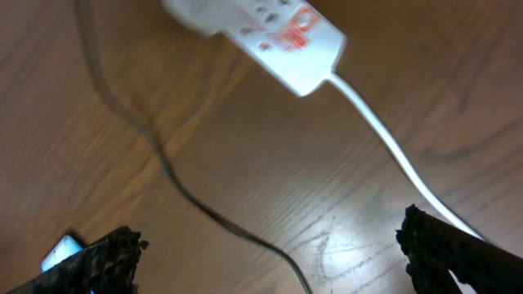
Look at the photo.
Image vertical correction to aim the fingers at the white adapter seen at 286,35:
up
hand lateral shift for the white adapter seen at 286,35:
23 mm right
